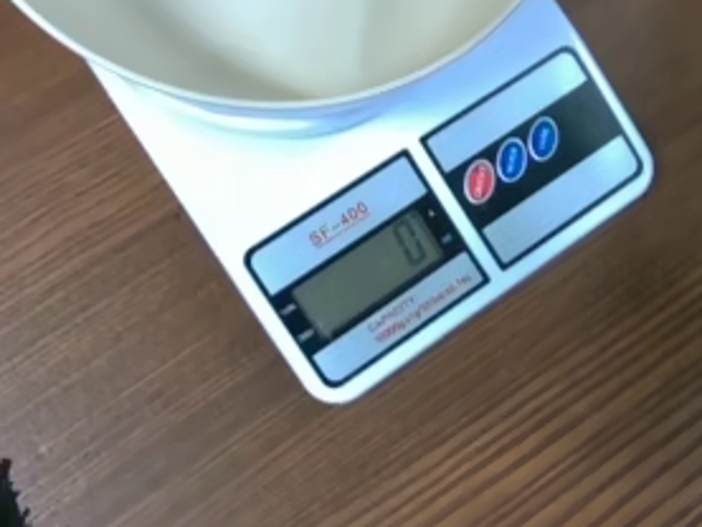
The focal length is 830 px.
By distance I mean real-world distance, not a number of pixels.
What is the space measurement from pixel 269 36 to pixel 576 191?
0.121 meters

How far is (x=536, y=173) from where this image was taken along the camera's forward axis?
0.291m

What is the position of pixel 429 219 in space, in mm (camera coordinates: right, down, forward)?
(28, -16, 286)

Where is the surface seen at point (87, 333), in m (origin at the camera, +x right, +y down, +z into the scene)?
(-0.090, 0.024, 0.294)

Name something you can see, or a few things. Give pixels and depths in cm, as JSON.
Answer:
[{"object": "scale", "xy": [447, 226], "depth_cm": 28.7}]

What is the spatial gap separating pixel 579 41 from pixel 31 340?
21.9 cm

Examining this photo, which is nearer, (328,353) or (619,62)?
(328,353)

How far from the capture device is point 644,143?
314 mm

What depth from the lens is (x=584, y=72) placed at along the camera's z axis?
291 mm

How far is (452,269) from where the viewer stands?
288 mm

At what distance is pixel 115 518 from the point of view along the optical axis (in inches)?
11.44

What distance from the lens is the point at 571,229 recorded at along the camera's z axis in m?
0.293

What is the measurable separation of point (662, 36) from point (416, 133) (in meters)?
0.117

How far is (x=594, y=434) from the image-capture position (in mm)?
304

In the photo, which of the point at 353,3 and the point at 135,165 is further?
the point at 135,165

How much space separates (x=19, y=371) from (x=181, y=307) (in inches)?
2.26

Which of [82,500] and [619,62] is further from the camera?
[619,62]

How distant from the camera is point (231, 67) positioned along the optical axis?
263 mm
